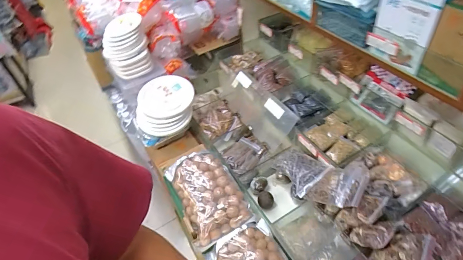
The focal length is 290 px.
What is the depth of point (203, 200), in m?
0.92
